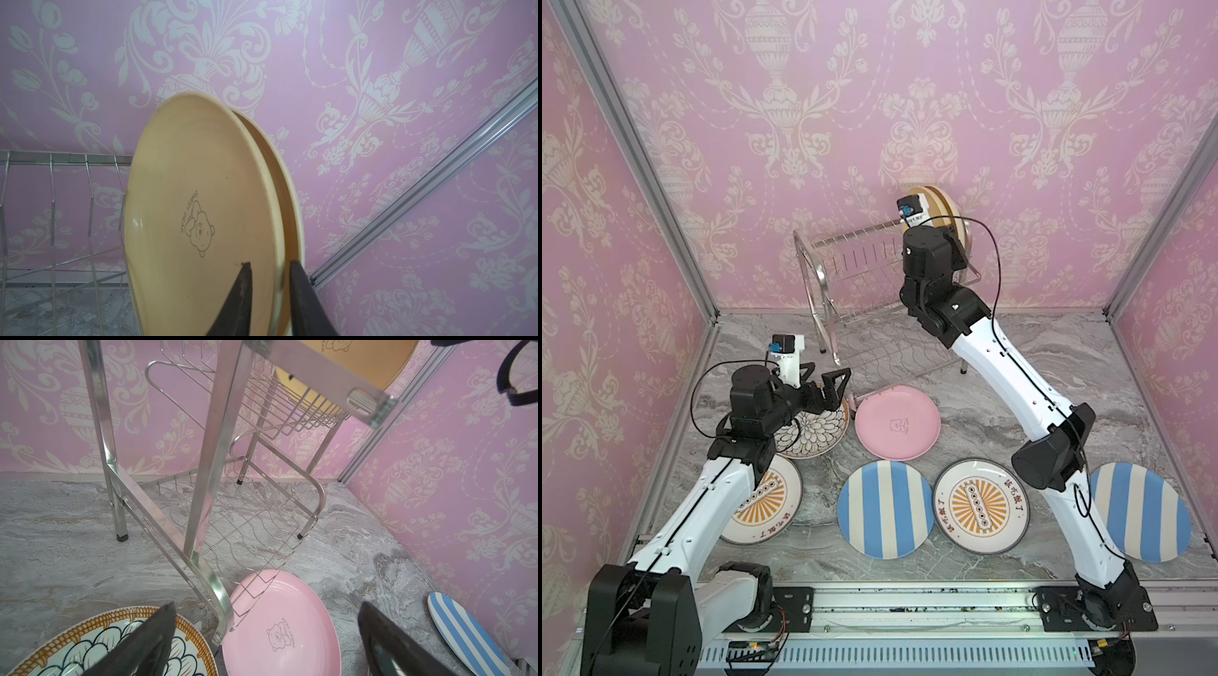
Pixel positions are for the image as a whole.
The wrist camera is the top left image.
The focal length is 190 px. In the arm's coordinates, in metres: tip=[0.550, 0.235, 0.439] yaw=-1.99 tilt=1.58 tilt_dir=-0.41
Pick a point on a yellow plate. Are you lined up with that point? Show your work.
Yellow plate: at (204, 204)
Spot straight below the gripper: (267, 271)
Offset right in the image ≈ -0.042 m
Offset up in the image ≈ 0.057 m
Image right, in the arm's axes = (cos(yaw), sin(yaw)) = (cos(-1.99), sin(-1.99)) = (-0.407, -0.913)
Image up, in the arm's axes = (-sin(yaw), cos(yaw)) = (0.913, -0.407)
Move = offset right × image right + offset up × image up = -0.042 × (-0.407, -0.913) + 0.057 × (0.913, -0.407) = (0.069, 0.015) m
New position = tip + move = (0.550, 0.235) + (0.069, 0.015) = (0.619, 0.250) m
Distance to move = √(0.069² + 0.015²) = 0.071 m
Lined up (within 0.02 m)? 0.071 ≥ 0.02, so no
